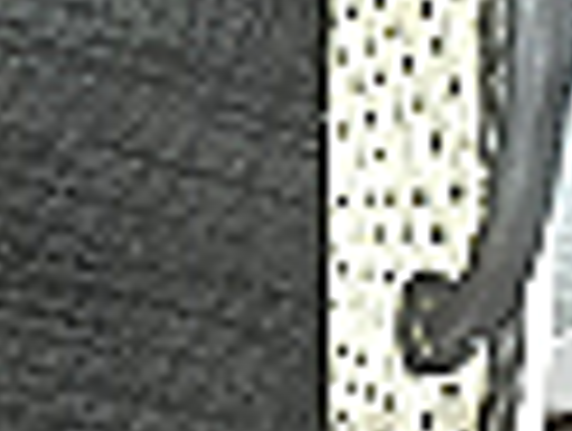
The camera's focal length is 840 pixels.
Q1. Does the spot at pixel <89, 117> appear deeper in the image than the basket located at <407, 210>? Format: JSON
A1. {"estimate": true}

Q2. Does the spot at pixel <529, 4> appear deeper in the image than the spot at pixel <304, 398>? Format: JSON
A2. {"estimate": false}

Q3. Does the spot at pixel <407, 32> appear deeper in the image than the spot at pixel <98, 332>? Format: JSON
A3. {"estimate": false}

